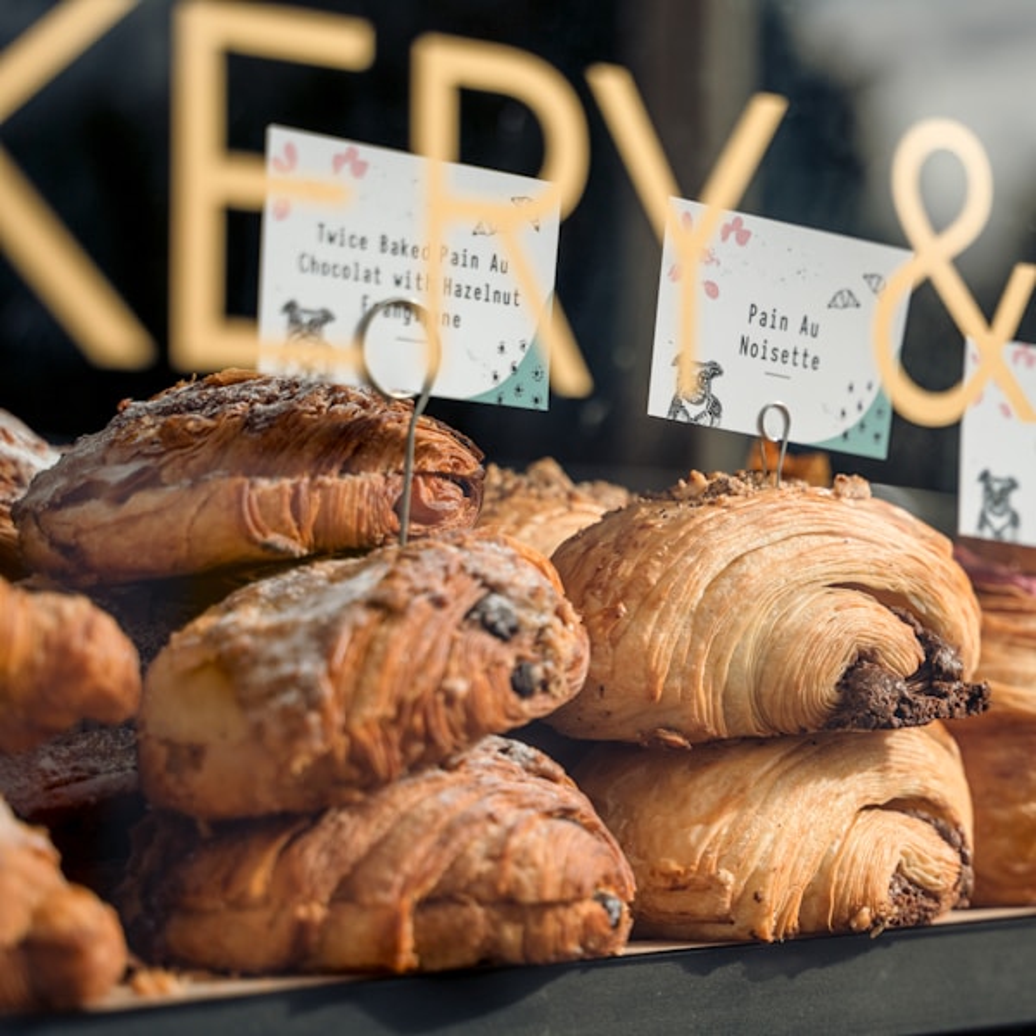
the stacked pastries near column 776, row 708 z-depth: 59.8 centimeters
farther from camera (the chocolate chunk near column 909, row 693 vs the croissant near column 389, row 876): The chocolate chunk
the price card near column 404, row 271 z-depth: 58.0 centimeters
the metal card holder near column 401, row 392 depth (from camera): 57.2 centimeters
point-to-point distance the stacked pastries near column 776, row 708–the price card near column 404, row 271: 16.1 centimeters
